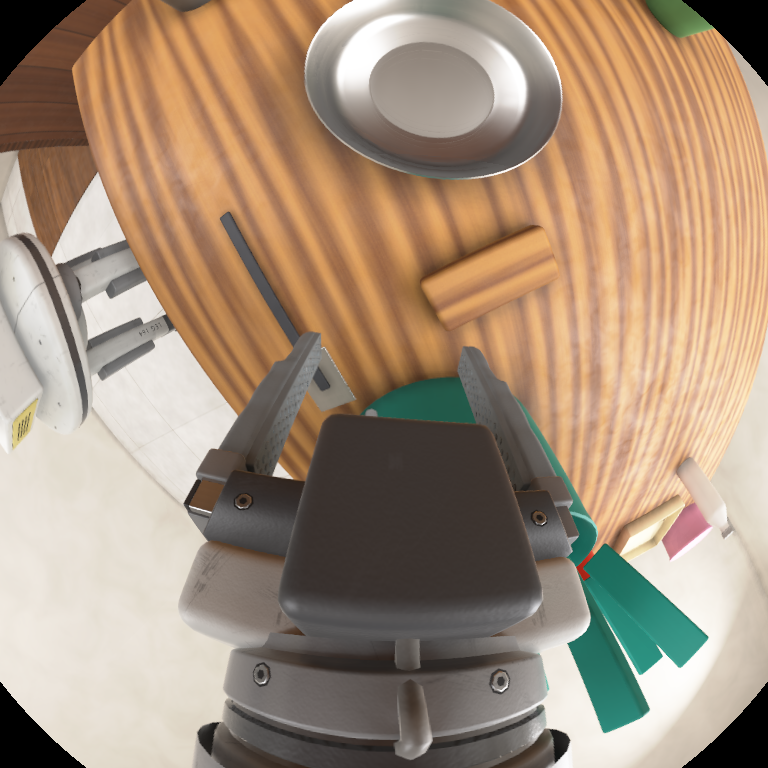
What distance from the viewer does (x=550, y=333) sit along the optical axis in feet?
1.02

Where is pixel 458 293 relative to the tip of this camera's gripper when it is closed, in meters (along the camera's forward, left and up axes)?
(0.098, -0.067, 0.068)

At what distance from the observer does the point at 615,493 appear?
49.9 centimetres

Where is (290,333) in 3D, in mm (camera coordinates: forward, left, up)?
(315, 105, 57)

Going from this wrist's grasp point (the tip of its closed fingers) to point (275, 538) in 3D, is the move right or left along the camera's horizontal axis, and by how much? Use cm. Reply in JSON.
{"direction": "left", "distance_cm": 2.6}

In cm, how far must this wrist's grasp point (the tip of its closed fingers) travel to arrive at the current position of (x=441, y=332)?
16.6

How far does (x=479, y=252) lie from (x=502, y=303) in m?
0.06

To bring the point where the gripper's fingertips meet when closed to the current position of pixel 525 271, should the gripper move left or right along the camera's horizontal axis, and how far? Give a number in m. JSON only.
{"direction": "right", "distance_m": 0.134}

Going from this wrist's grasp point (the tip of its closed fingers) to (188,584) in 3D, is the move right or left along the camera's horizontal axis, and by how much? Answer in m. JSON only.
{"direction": "left", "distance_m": 0.040}

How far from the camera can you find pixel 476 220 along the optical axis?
250mm

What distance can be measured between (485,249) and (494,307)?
5.9 cm

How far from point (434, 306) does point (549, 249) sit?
0.436 feet

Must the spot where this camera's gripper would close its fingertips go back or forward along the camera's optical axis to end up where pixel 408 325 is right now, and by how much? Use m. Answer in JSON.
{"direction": "forward", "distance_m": 0.147}

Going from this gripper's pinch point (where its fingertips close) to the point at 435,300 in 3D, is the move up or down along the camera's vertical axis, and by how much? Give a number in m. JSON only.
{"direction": "up", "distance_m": 0.061}

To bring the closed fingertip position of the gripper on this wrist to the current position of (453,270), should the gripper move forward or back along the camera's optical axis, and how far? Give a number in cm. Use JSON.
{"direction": "forward", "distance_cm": 8.7}

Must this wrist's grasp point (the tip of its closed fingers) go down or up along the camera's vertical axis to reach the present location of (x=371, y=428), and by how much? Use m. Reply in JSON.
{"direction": "down", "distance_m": 0.026}

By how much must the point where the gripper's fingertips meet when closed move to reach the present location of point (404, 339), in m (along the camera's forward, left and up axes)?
(0.156, -0.019, 0.031)

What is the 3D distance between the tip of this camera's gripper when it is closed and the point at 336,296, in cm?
16.0

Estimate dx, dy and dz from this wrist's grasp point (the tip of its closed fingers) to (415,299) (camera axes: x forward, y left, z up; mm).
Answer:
(131, -29, 70)

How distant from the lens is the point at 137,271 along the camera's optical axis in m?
0.35
